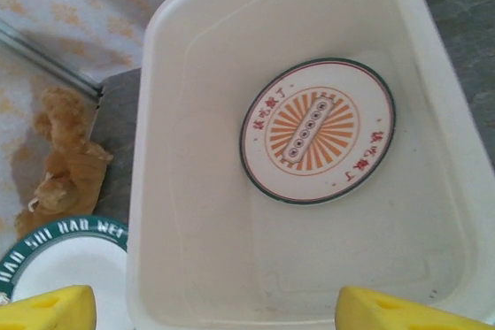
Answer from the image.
With pixel x increasing to the right, is the image centre's x minus the brown soft toy's x-coordinate positive or negative?
[a] negative
[b] positive
Answer:
b
If the image were mirrored left to right before planning, on which side, right or left, would the brown soft toy appear?
[a] left
[b] right
Answer:
b
